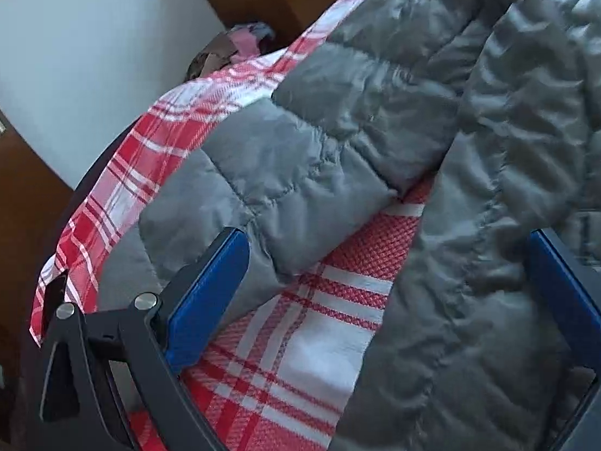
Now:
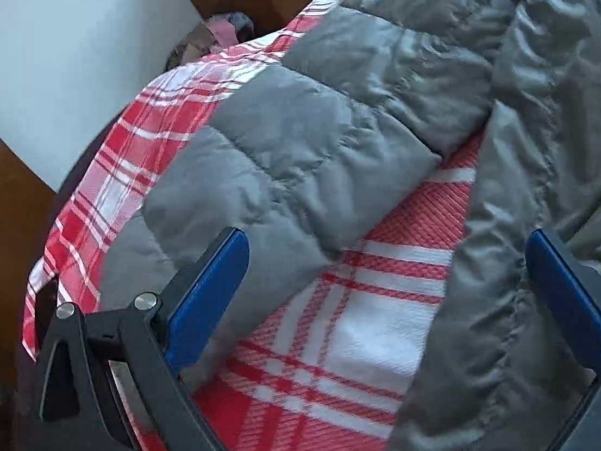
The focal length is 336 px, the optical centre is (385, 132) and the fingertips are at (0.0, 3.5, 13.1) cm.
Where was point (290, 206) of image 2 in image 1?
[254, 231]
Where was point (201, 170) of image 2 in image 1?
[188, 191]
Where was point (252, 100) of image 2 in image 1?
[239, 129]
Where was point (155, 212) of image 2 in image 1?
[146, 226]
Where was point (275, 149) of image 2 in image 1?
[250, 176]
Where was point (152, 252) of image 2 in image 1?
[143, 261]
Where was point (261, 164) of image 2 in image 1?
[237, 190]
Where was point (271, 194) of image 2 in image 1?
[241, 218]
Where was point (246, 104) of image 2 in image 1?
[234, 132]
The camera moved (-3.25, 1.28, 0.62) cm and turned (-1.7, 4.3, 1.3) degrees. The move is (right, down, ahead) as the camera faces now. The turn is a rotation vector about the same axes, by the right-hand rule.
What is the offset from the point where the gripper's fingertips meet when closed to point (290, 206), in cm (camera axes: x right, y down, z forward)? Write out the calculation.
In image 1: (254, 231)
Lens distortion: too large to triangulate
Depth by eye ≈ 14.5 cm
Right of the camera ≈ -4.3 cm
Down from the camera ≈ 3.3 cm
Offset = (right, down, depth) - fingertips = (-4.3, 3.3, 14.5) - (0.0, 3.5, 13.1) = (-4.3, -0.2, 1.4) cm
Between the fingers? maybe
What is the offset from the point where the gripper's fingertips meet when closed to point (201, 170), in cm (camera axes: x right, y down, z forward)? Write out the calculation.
In image 1: (188, 191)
Lens distortion: too large to triangulate
Depth by eye ≈ 17.2 cm
Right of the camera ≈ -10.6 cm
Down from the camera ≈ 2.2 cm
Offset = (right, down, depth) - fingertips = (-10.6, 2.2, 17.2) - (0.0, 3.5, 13.1) = (-10.6, -1.3, 4.1) cm
Between the fingers? no
